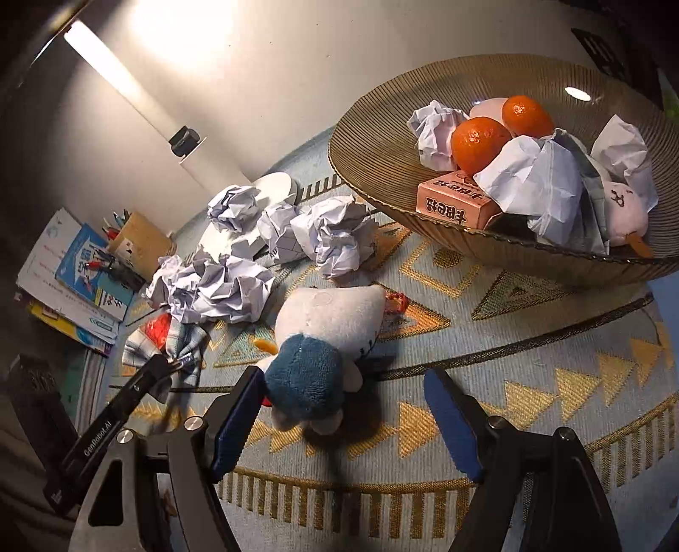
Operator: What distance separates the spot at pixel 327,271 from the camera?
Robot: Around 6.5in
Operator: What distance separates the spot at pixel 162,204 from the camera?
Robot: Around 14.5in
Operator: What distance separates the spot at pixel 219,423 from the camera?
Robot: Around 2.8in
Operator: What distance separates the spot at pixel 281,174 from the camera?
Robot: Around 11.4in
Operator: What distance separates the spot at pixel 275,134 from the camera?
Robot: Around 11.3in
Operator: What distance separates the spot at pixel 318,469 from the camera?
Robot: Around 4.8in
